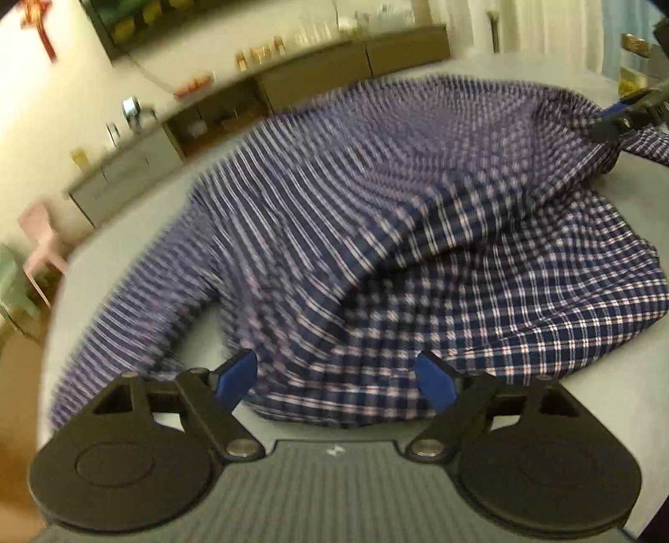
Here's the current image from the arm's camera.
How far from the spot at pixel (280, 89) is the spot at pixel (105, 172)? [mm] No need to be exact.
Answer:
906 millimeters.
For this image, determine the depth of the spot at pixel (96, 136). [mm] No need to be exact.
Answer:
1139 millimeters.
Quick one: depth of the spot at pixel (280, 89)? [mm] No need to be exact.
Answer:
1253 millimeters.
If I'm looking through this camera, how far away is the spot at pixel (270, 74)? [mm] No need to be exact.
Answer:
1187 millimeters.
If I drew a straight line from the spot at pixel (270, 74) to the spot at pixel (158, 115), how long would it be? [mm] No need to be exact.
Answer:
569 millimeters.
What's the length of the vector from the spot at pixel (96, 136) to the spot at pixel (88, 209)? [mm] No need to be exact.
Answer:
431 millimeters.
